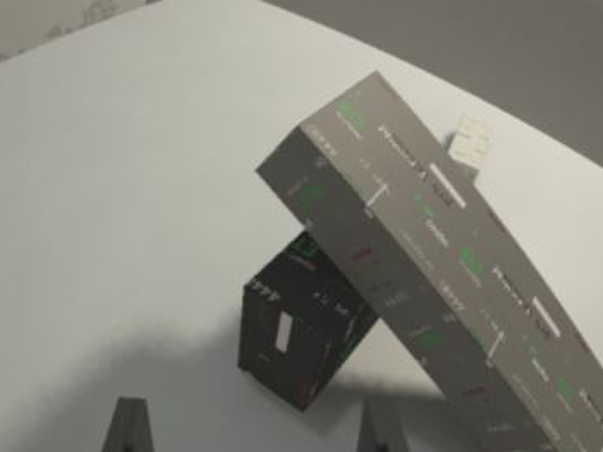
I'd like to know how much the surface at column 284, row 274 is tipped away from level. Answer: 0 deg
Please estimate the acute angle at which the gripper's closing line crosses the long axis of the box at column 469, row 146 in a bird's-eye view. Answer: 61 deg
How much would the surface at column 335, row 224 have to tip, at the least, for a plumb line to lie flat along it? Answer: 0 deg
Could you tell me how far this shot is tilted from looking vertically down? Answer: 46 deg
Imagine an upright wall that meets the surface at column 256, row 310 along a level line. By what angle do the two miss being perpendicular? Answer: 90 deg
